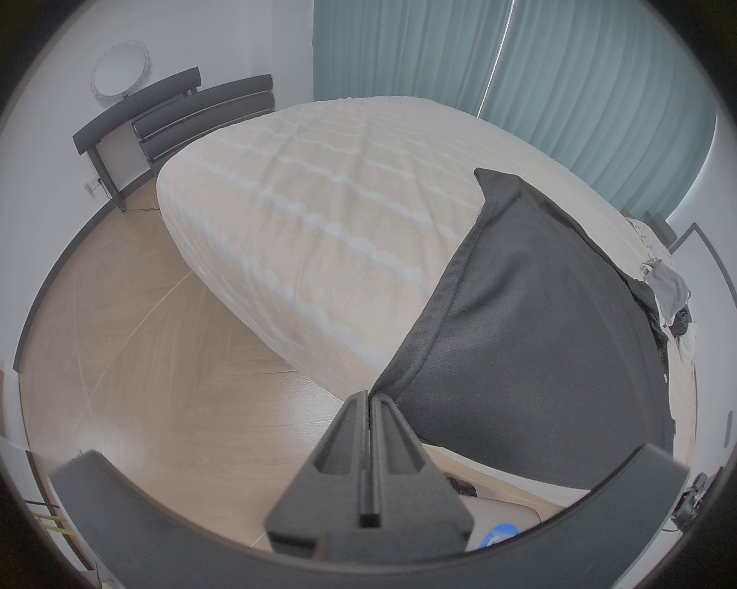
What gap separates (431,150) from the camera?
12.51 inches

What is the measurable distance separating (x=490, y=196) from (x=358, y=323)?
0.859 ft

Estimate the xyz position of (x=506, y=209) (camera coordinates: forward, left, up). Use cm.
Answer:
(22.9, -19.2, 11.8)

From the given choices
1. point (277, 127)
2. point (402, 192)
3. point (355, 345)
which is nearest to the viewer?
point (355, 345)

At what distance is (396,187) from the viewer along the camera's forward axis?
0.229m

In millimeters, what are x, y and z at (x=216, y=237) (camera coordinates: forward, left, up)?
(186, 170, 64)

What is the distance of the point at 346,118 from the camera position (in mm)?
390

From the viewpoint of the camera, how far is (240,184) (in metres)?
0.211

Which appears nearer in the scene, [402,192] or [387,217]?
[387,217]

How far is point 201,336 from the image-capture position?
0.501 meters

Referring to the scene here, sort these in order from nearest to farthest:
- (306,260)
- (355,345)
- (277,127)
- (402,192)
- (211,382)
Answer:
(355,345), (306,260), (402,192), (277,127), (211,382)

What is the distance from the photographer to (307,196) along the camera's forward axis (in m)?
0.204

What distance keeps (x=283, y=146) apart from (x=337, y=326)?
1.043 ft

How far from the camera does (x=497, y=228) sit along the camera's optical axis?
20.4 centimetres

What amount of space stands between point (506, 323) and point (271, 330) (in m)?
0.236

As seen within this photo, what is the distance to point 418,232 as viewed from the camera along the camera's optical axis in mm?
191

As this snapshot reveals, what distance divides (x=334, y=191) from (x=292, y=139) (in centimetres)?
20.5

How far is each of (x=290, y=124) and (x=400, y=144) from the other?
0.247 m

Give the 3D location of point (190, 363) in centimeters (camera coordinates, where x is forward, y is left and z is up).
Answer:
(45.4, 53.1, -20.6)

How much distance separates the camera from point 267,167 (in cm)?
23.1

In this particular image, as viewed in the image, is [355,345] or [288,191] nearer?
[355,345]

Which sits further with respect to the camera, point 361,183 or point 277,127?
point 277,127

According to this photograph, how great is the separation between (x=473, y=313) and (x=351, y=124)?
462mm
